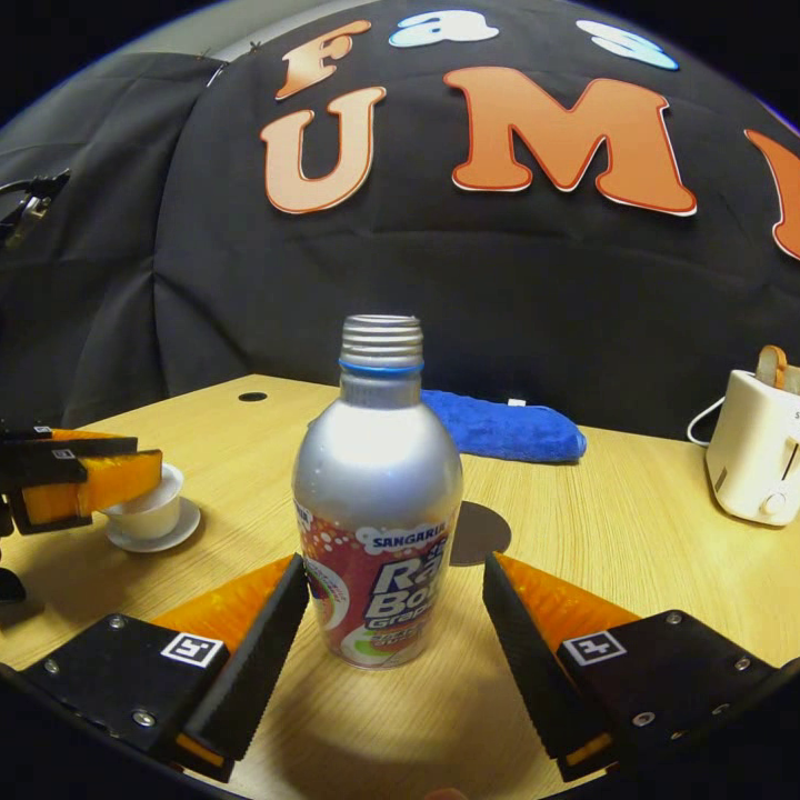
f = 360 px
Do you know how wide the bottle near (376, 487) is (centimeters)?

5.1 centimeters

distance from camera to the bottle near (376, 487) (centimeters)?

9.1 centimeters.

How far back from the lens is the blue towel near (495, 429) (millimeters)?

It's 389 millimeters away.

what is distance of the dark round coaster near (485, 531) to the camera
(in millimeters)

It's about 253 millimeters away.

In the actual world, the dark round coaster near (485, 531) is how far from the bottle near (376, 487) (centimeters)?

Best guess: 19.8 centimeters.

